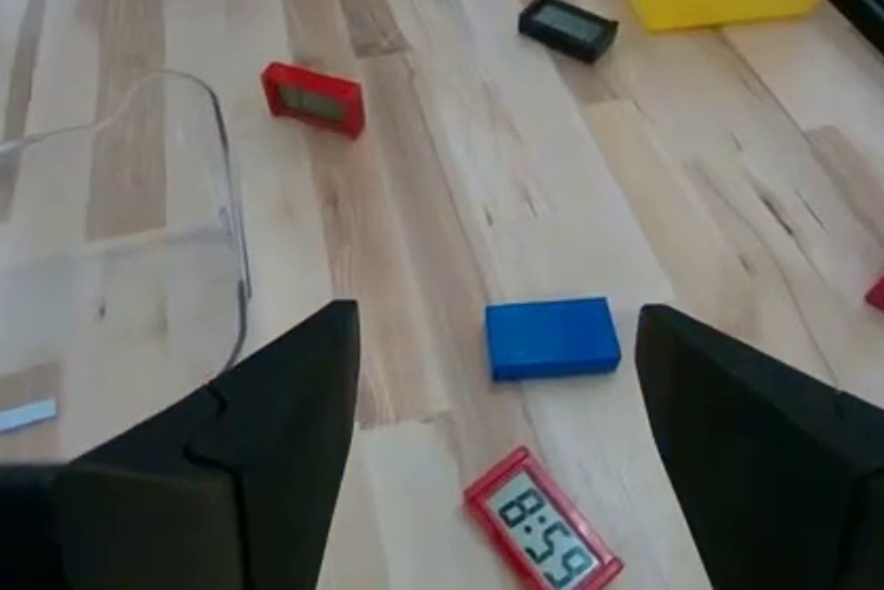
So how long's the blue block? Round it. Tell me briefly. -> around 6 centimetres
camera to the blue block distance pls
Round it. Tell me briefly. -> Looks like 33 centimetres.
Tell me if the blue block is wider than 9 centimetres. -> No.
